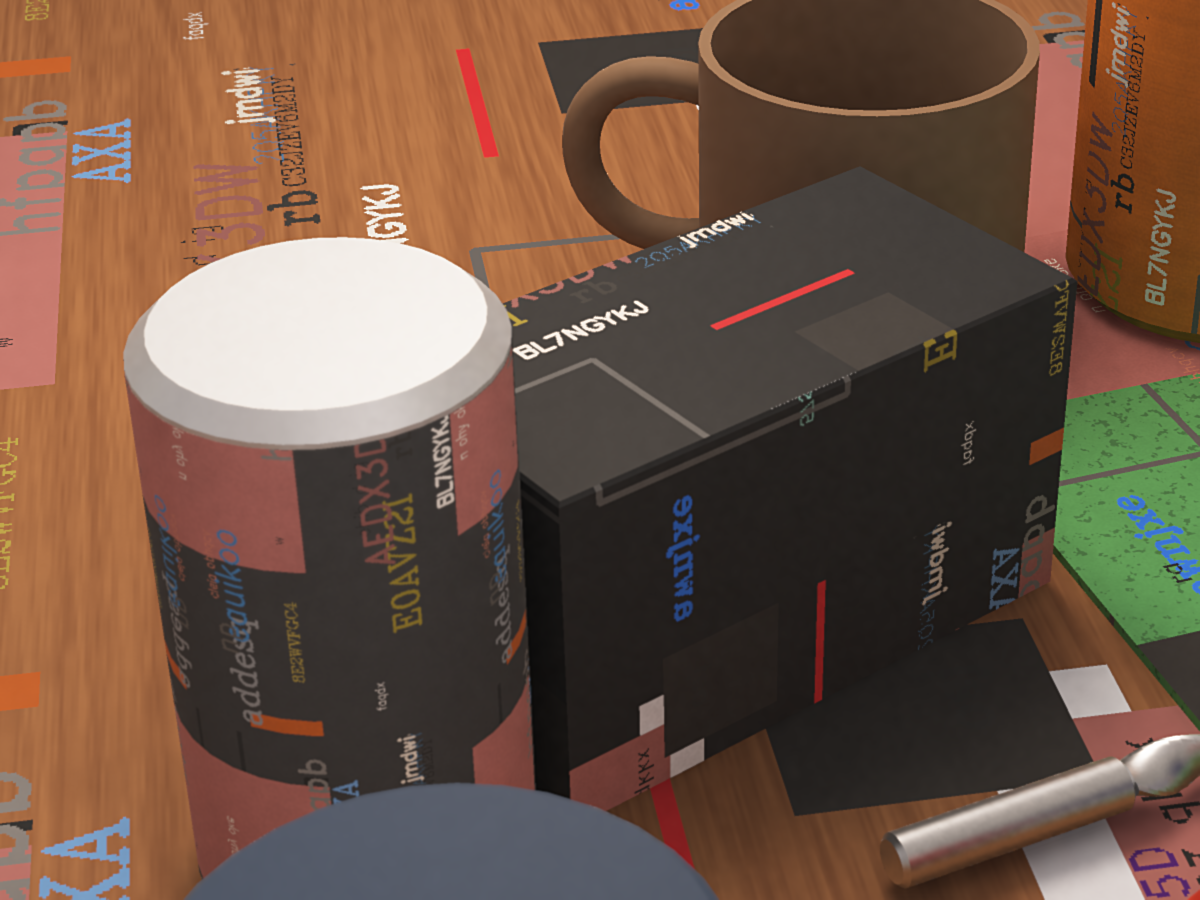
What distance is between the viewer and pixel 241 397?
15.96 inches

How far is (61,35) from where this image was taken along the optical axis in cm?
83.1

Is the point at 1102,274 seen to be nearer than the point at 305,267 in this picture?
No

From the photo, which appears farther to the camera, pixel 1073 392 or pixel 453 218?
pixel 453 218

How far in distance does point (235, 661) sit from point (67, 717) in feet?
0.379

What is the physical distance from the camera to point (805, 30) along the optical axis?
0.656 meters

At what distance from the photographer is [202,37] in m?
0.826

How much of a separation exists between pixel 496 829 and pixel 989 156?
1.062 feet

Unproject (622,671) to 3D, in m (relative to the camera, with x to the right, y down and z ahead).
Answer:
(0.004, 0.043, 0.485)

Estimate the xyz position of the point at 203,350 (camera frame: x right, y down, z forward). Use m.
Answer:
(-0.066, -0.017, 0.418)

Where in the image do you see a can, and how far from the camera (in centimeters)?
(333, 530), 41.0 centimeters

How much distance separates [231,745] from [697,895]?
0.156 meters

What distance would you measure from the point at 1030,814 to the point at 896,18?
0.252 meters

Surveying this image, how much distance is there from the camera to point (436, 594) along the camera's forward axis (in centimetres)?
42.5

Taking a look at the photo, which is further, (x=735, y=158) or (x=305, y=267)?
(x=735, y=158)

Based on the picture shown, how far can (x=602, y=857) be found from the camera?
1.025 ft

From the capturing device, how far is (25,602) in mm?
566

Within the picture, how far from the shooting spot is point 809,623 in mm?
515
